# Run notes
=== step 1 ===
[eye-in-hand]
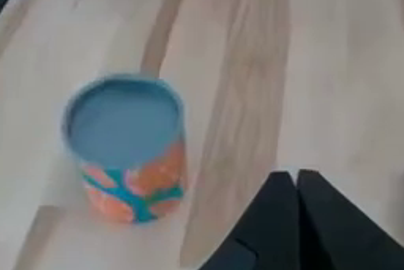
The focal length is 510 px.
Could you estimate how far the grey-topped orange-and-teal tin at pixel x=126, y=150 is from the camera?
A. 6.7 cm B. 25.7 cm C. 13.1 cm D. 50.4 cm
B
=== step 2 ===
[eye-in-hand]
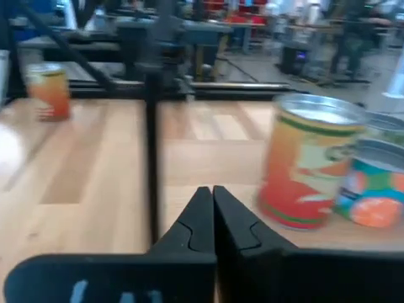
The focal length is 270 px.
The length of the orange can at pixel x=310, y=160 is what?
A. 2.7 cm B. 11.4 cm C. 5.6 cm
B
